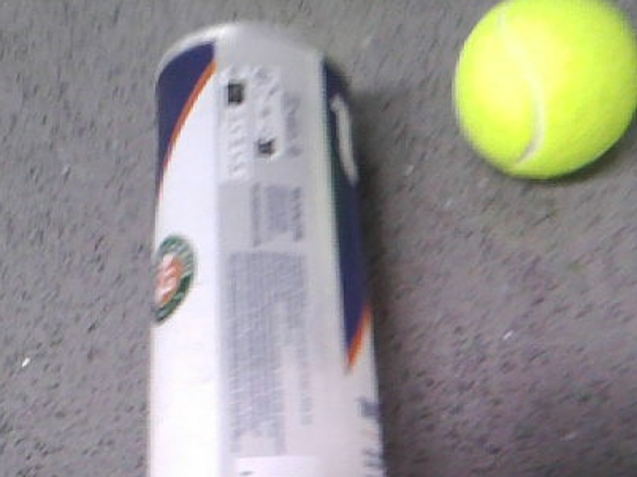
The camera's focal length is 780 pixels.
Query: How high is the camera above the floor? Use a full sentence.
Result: The camera is 279 mm above the floor.
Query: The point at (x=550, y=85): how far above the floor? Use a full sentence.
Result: Measured up from the floor, the point at (x=550, y=85) is at 55 mm.
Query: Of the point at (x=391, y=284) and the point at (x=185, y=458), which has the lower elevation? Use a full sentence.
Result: Of the point at (x=391, y=284) and the point at (x=185, y=458), the point at (x=391, y=284) is lower.
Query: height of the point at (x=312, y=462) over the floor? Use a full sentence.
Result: Measured up from the floor, the point at (x=312, y=462) is at 64 mm.
